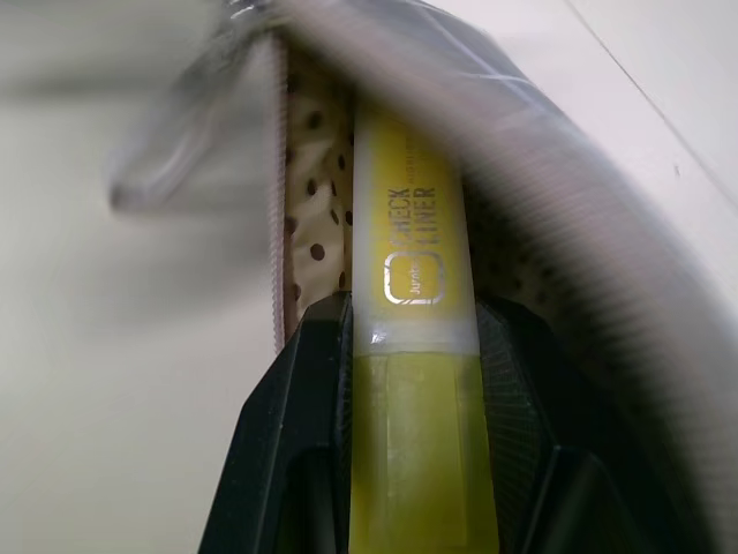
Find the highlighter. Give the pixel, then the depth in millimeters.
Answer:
(405,346), 84 millimeters

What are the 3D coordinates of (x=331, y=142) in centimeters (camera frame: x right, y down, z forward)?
(-0.7, -3.0, 10.1)

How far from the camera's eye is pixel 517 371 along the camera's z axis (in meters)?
0.069

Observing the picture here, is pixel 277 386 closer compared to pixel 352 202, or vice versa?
pixel 277 386

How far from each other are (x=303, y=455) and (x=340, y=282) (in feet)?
0.153

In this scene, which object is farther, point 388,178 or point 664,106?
point 664,106

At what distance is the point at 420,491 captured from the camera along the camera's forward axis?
0.074 metres

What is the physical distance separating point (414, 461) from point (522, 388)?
0.074 feet

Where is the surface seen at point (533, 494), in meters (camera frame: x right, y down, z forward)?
(0.023, 0.029, 0.061)

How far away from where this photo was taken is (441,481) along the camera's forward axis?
7.5 cm

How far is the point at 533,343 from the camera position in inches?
2.91

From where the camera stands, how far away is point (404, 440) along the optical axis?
7.7 cm

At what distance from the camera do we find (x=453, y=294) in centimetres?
8.9

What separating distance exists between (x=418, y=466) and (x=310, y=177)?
0.062 metres

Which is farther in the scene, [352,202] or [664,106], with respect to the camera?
[664,106]

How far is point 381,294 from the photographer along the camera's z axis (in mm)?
90

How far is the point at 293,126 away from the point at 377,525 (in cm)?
8.0

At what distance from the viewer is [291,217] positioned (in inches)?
3.93
